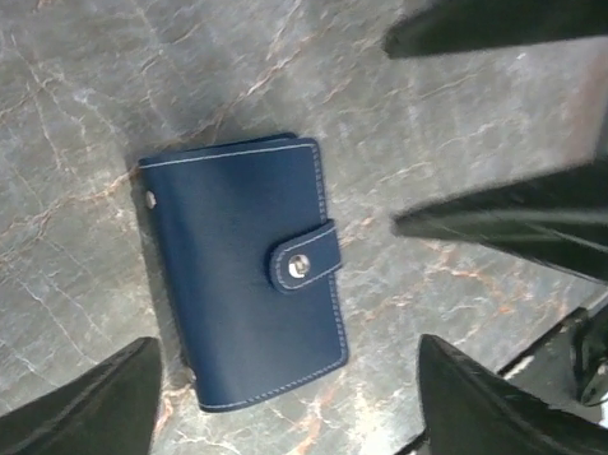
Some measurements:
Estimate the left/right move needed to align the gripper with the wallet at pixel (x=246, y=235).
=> Left 1.6 centimetres.
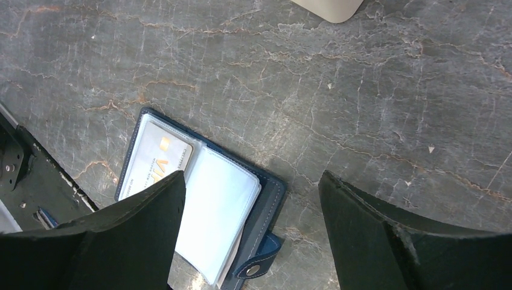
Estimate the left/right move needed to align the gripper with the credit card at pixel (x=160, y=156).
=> Left 8.0 centimetres.
